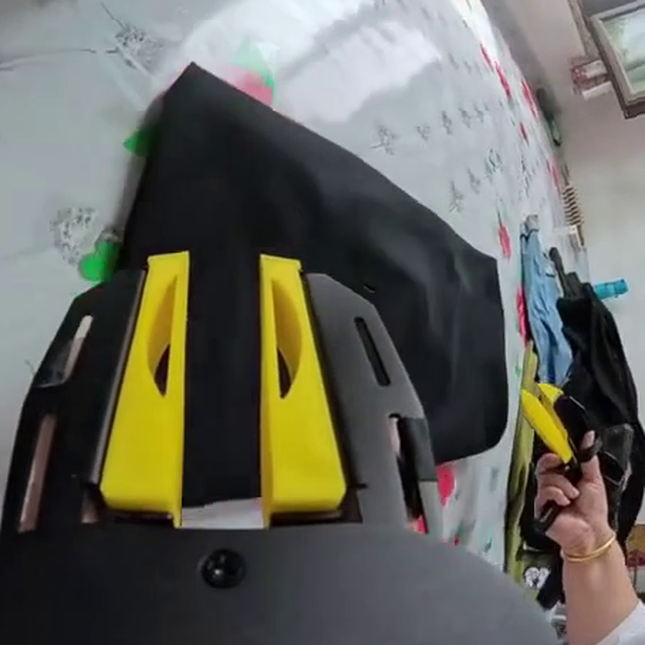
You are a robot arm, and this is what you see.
> Check: pixel (534, 128) nearer than 40 inches to camera?
no
> Compute the depth of pixel (543, 53) in camera coordinates.
65.4 inches from the camera.
> Is pixel (458, 84) or is pixel (169, 208) the farther one from the camera?
Pixel (458, 84), by depth.
> Looking at this photo, what's the depth of pixel (206, 389)?
9.2 inches.
> What's the range from the camera to pixel (213, 340)?
Somewhere near 9.4 inches.
